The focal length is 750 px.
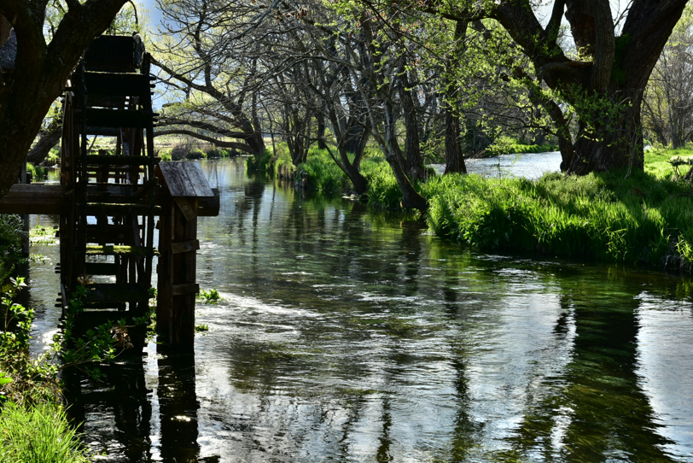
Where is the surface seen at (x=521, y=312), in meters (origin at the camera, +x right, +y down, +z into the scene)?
(2.39, 1.10, 10.29)

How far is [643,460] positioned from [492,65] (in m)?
13.7

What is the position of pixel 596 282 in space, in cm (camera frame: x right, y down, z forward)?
(407, 83, 1222)

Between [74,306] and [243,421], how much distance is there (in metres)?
2.03

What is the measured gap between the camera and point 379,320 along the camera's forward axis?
9832 millimetres

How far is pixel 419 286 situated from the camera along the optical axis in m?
12.1

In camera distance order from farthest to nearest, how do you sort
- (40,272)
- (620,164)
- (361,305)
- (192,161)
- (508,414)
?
(620,164), (40,272), (361,305), (192,161), (508,414)

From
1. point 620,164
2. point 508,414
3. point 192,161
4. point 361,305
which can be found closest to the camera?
point 508,414

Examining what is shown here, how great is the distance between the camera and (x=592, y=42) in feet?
58.2

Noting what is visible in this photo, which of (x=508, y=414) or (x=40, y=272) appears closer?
(x=508, y=414)

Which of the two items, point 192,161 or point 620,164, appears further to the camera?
point 620,164

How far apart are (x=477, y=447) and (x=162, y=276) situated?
13.7ft

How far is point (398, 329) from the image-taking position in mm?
9401

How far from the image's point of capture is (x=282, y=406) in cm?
665

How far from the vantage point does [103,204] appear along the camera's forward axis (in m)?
8.61

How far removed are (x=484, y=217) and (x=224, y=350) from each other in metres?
8.84

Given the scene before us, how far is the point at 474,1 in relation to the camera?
53.0 feet

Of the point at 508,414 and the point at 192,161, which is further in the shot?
the point at 192,161

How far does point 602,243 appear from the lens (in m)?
14.2

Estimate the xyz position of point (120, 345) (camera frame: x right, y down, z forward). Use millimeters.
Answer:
(-2315, 1167, 7761)

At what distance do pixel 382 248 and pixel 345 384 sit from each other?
8.74 metres

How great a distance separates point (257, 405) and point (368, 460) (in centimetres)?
149

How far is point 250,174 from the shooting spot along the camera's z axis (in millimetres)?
43467
